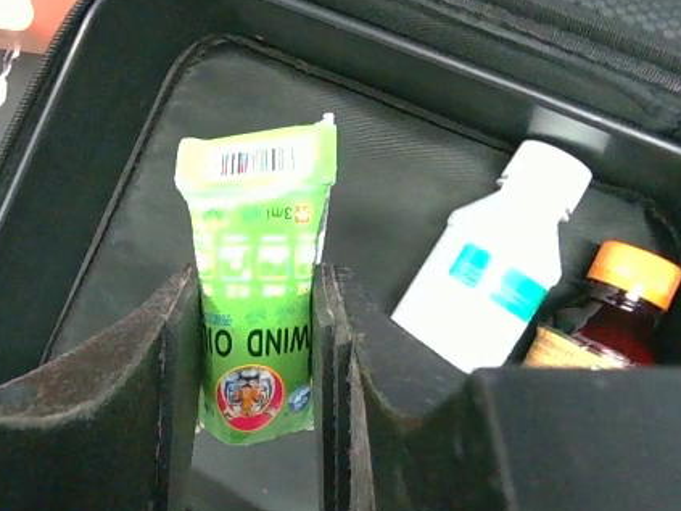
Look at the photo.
How broad is the orange cap at pixel (625, 266), in inches? Answer in a sentence.
=> Edge to edge, the orange cap at pixel (625, 266) spans 0.7 inches.
Work out how far the orange cap at pixel (625, 266) is from the white bottle at pixel (490, 271). Report lengths in inches. Answer in a sentence.
=> The white bottle at pixel (490, 271) lies at a distance from the orange cap at pixel (625, 266) of about 1.9 inches.
Tell me the distance from the camera to the white bottle at pixel (490, 271). Report lengths in inches. Answer in a sentence.
=> The distance from the camera to the white bottle at pixel (490, 271) is 8.9 inches.
